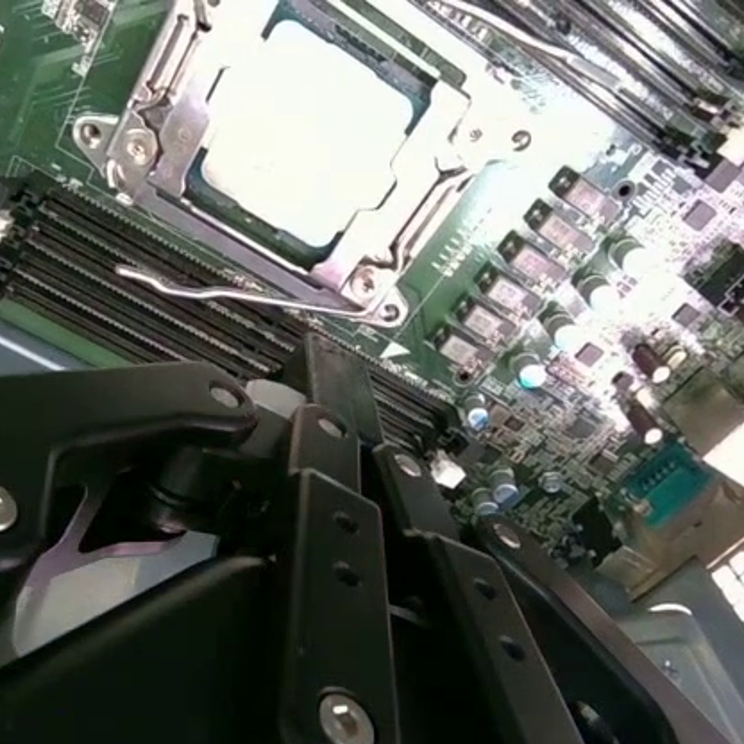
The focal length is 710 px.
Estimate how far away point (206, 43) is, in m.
0.17
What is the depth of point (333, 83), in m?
0.17
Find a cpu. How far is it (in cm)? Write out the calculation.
Pixel: (301, 145)
Endpoints: (252, 213), (361, 64)
Size in pixels = √((361 − 252)² + (213 − 64)²) = 185 px
Actual size ≈ 4.4 cm
Distance from the camera = focal length × actual size ÷ size in pixels = 710 × 4.4 ÷ 185 = 16.9 cm
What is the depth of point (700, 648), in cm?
19.5
